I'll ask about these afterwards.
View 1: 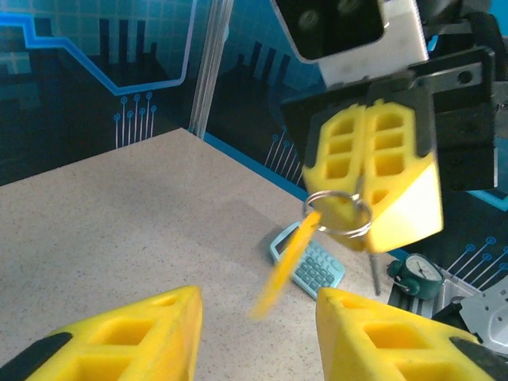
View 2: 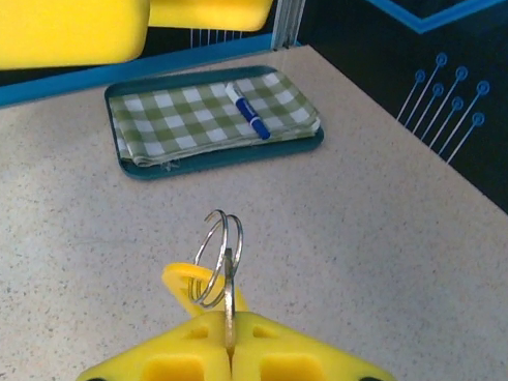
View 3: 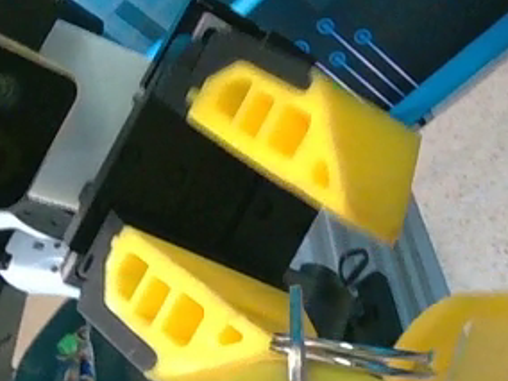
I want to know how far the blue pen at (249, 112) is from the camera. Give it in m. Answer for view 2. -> I'd estimate 0.62 m.
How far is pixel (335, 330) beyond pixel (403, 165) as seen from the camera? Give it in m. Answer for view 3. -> Looks like 0.35 m.
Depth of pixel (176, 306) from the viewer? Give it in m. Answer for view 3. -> About 0.17 m from the camera.
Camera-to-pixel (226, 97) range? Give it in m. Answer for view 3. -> Looks like 0.18 m.
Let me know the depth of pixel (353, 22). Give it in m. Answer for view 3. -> Roughly 0.72 m from the viewpoint.
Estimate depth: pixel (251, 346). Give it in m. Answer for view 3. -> That's 0.15 m.
